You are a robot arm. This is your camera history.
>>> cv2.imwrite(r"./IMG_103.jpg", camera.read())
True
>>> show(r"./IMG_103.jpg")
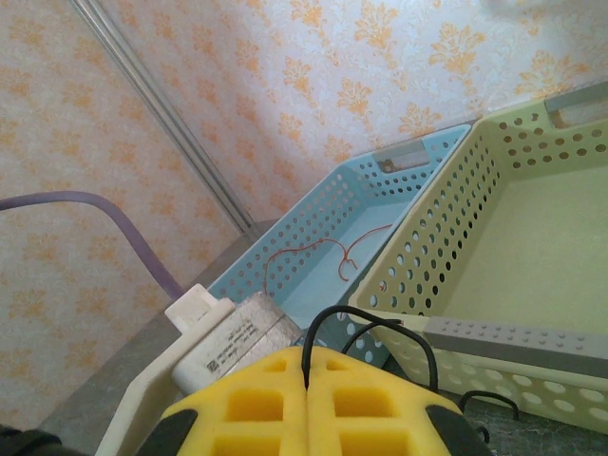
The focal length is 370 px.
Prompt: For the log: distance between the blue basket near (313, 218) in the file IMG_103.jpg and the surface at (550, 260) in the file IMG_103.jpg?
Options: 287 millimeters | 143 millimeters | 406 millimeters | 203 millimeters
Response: 287 millimeters

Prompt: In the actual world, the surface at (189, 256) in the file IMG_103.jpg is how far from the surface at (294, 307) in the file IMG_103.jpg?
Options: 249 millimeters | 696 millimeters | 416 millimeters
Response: 416 millimeters

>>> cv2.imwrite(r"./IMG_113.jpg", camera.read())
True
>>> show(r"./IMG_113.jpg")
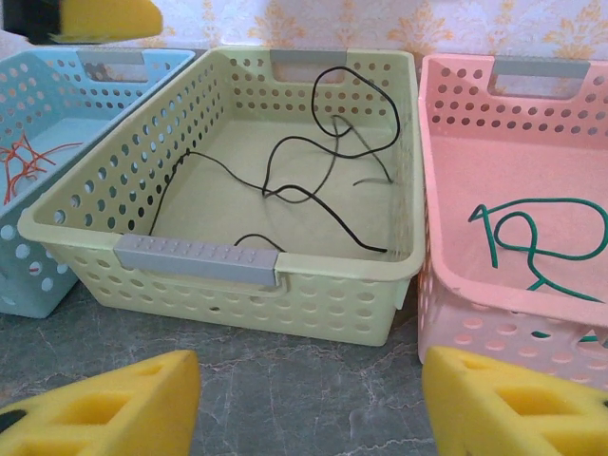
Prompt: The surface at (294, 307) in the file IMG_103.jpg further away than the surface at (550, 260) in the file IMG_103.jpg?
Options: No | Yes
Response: Yes

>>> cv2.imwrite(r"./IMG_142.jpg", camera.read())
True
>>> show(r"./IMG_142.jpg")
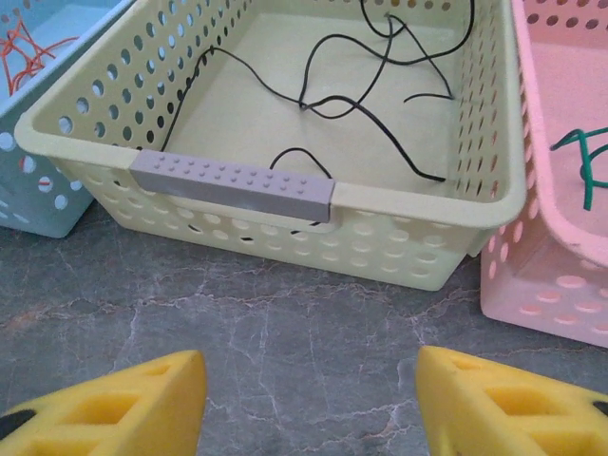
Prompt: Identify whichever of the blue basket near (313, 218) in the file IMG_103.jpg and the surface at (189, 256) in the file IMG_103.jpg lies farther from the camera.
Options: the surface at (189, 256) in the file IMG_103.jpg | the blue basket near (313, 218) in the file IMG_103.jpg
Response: the surface at (189, 256) in the file IMG_103.jpg

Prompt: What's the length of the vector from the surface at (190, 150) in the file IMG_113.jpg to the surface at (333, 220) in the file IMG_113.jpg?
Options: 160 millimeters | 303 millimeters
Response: 160 millimeters

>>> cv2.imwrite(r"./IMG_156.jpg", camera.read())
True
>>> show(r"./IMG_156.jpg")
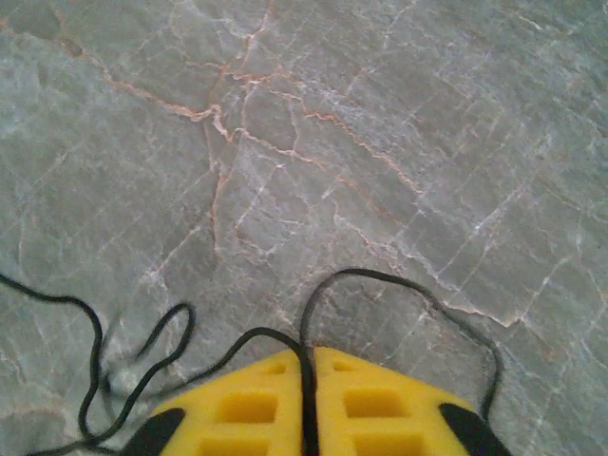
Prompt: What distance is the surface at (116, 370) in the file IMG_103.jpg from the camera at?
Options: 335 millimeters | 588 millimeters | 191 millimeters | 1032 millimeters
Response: 588 millimeters

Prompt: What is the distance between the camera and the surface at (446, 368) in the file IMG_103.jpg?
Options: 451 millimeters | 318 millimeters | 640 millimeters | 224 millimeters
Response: 224 millimeters

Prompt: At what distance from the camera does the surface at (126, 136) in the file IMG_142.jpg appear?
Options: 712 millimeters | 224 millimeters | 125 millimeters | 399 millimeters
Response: 224 millimeters

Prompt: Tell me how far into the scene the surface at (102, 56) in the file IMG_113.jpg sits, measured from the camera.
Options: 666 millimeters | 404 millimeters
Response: 404 millimeters

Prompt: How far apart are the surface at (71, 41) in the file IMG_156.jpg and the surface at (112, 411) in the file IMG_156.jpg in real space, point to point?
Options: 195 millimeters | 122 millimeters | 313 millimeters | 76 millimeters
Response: 122 millimeters

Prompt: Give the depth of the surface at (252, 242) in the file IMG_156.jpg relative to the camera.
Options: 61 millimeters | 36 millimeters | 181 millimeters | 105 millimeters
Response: 105 millimeters

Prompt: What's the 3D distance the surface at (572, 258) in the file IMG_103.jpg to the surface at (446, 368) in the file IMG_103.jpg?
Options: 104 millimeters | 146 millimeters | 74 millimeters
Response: 146 millimeters

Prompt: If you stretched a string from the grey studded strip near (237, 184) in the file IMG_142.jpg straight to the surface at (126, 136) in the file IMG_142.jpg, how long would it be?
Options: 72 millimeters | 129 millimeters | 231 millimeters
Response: 129 millimeters

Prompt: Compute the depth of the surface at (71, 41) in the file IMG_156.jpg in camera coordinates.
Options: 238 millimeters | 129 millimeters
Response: 129 millimeters

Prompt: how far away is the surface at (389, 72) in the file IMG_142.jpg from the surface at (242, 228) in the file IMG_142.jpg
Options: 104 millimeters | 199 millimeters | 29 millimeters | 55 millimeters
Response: 199 millimeters

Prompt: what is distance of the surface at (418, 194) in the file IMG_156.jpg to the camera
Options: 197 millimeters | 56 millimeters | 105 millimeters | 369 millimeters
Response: 105 millimeters

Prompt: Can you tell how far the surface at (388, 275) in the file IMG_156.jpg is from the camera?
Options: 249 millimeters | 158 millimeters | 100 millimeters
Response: 100 millimeters

